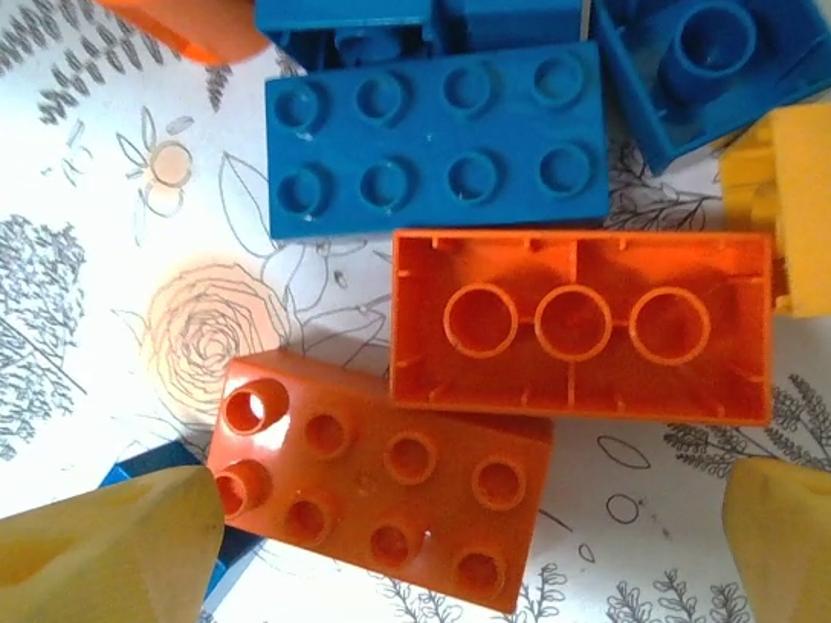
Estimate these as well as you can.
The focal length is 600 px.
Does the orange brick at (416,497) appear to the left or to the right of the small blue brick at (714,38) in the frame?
left
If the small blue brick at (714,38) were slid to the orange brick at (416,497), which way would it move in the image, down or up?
down
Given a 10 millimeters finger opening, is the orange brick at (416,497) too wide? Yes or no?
Yes.
